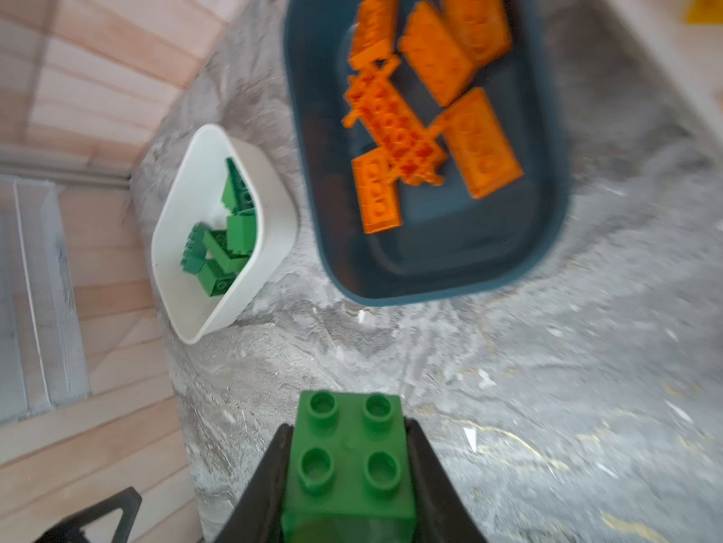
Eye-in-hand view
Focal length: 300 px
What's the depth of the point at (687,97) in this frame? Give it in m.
about 0.13m
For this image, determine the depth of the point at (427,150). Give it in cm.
about 23cm
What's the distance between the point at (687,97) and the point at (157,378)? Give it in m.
about 0.79m
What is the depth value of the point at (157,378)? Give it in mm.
about 612mm
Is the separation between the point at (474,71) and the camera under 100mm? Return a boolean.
false
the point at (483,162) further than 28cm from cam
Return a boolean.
false
